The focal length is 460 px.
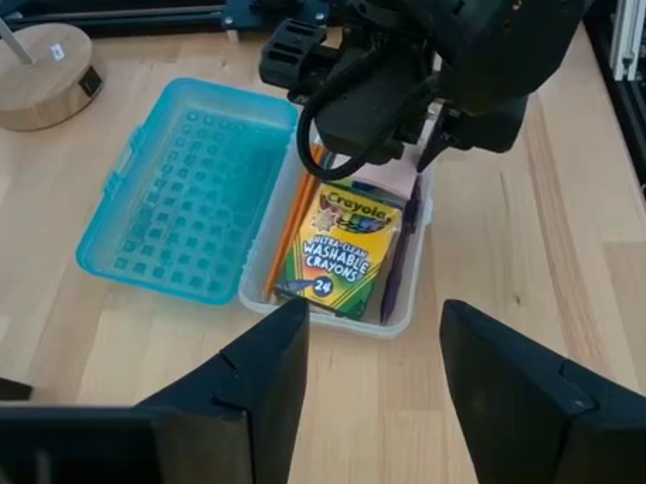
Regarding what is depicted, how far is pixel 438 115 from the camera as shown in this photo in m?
0.331

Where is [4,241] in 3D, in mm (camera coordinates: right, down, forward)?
(-302, -1, 441)

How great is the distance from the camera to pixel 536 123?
44.9 centimetres

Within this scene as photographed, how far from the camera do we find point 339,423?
33.1cm

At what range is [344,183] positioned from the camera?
38.5 centimetres

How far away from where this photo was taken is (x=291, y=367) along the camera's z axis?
80mm

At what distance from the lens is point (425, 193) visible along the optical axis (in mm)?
397

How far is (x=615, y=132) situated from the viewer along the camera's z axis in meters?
0.435

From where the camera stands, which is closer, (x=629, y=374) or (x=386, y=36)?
(x=386, y=36)

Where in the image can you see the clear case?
[401,303]

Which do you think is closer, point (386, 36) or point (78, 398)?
point (386, 36)

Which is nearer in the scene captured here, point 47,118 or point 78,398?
point 78,398

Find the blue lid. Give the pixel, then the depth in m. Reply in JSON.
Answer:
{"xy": [184, 190], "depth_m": 0.434}

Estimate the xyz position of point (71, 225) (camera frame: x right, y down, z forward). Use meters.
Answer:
(-0.240, -0.016, 0.442)

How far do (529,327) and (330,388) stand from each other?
6.31 inches

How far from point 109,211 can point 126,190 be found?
1.07 inches

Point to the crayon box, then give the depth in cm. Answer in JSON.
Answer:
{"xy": [339, 249], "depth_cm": 35.8}

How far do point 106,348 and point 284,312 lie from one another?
1.098 feet

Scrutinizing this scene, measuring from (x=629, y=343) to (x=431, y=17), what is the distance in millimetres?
286

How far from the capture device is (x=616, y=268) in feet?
1.203
